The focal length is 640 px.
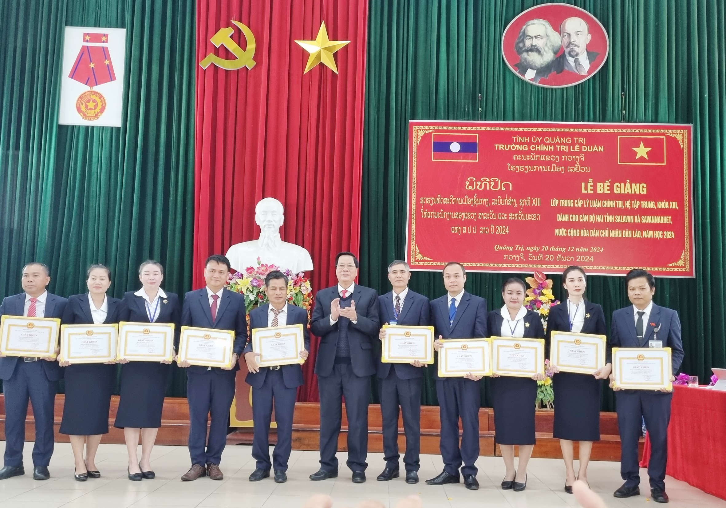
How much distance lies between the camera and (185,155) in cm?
640

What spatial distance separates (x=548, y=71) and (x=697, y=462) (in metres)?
3.82

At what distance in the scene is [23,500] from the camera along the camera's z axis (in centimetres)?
341

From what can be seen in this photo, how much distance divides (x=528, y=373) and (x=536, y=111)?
328 cm

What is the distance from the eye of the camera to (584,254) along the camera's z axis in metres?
6.02

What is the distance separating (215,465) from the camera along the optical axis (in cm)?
407

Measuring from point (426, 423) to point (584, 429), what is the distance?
1.79 m

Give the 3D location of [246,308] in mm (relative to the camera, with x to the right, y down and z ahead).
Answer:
(-950, 442, 5203)

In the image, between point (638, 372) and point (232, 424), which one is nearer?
point (638, 372)

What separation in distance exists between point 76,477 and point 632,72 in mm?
5880

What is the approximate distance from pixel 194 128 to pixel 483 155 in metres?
2.89

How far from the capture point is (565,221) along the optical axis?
19.9 feet

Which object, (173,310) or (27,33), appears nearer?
(173,310)

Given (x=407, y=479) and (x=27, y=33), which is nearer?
(x=407, y=479)

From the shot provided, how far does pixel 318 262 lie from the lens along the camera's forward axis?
6121 mm

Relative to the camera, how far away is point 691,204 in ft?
19.6

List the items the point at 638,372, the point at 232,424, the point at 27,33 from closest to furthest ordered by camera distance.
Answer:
1. the point at 638,372
2. the point at 232,424
3. the point at 27,33

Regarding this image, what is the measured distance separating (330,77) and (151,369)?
3.54 m

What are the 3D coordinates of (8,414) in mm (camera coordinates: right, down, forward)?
(-2220, 1003, 3998)

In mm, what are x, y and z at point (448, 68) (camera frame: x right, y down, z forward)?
(849, -1833, 6316)

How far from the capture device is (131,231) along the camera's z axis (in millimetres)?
6285

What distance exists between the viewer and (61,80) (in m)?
6.47

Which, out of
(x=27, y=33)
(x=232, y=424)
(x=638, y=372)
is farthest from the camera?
(x=27, y=33)
